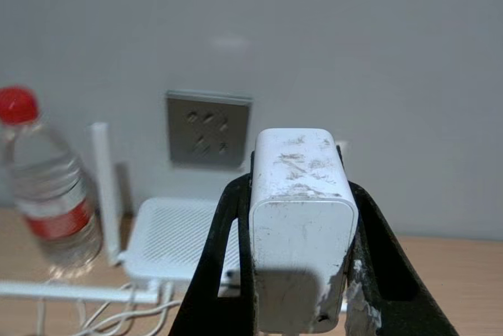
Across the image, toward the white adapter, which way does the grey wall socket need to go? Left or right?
Right.
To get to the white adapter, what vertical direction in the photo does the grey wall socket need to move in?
Down.
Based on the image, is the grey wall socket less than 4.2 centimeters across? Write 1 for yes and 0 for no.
0
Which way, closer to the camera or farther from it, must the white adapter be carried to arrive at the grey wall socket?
Farther.
